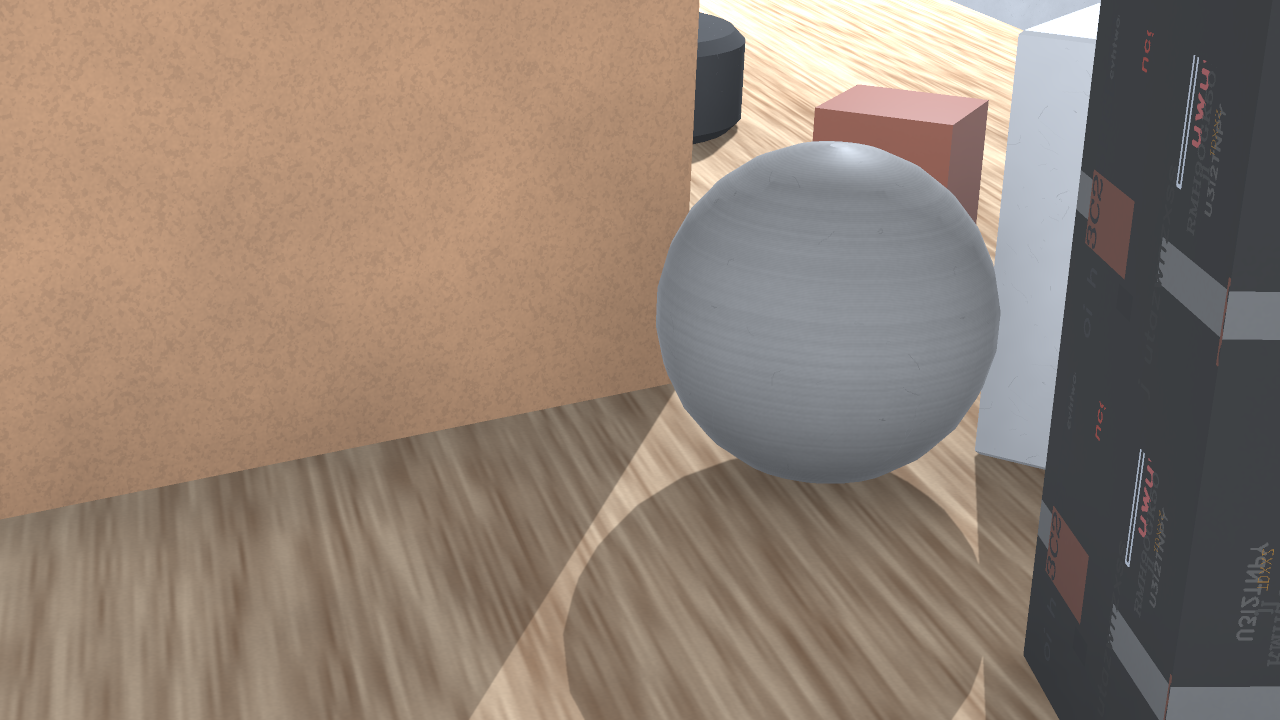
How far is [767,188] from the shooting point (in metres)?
0.354

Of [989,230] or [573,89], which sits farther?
[989,230]

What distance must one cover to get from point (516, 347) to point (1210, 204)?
194 millimetres

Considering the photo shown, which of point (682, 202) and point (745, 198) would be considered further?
point (682, 202)

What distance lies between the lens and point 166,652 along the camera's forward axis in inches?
11.99

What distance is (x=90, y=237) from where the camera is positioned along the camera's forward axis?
1.125 ft

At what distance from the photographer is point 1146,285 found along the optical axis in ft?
0.846

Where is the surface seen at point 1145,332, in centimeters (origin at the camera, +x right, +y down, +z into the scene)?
(6.8, -0.4, 25.8)

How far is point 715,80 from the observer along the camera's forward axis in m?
0.650

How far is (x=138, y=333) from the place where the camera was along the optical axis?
1.160 ft

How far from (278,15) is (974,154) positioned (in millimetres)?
253

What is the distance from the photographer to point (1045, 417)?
0.387 meters

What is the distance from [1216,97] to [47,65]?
0.649ft

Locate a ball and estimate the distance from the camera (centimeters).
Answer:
[828,312], 34.1 centimeters

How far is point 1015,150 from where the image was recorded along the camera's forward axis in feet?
1.231

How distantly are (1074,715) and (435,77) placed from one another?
17.4cm

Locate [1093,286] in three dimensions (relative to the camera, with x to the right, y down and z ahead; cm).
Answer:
(6.6, -1.1, 28.0)

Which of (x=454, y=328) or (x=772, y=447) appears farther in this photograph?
(x=454, y=328)
